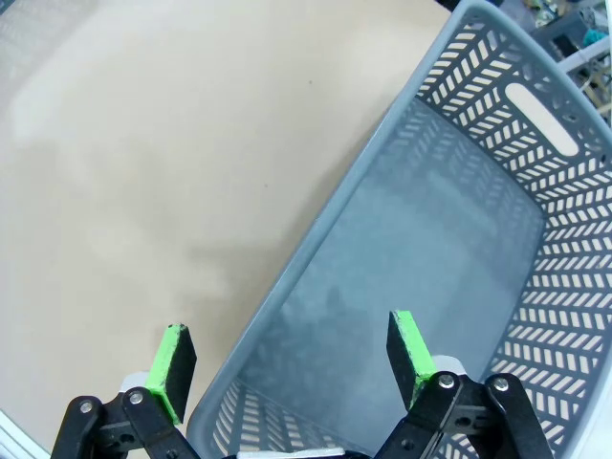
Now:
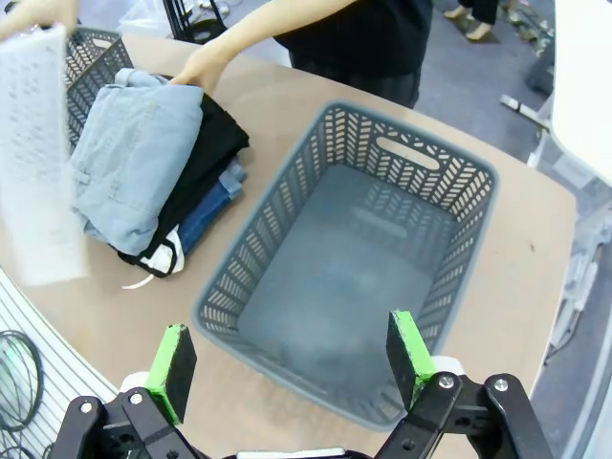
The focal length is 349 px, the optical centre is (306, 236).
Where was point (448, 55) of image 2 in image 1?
out of view
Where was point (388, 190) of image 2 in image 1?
[477, 157]
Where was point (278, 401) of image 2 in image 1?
out of view
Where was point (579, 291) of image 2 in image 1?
hidden
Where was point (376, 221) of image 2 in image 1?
[461, 201]
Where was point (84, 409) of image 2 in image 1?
on the gripper
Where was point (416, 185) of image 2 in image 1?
[520, 163]
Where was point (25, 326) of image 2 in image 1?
out of view
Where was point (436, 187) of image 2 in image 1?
[548, 175]
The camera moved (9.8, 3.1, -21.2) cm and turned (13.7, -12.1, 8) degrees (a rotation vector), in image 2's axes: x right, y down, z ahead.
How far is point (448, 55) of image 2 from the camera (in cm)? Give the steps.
Match in image 1: out of view, so can't triangulate
Depth by eye ≈ 179.0 cm
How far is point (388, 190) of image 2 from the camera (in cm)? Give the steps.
Match in image 1: (477, 157)
Lens distortion: too large to triangulate
Depth by eye ≈ 48.0 cm
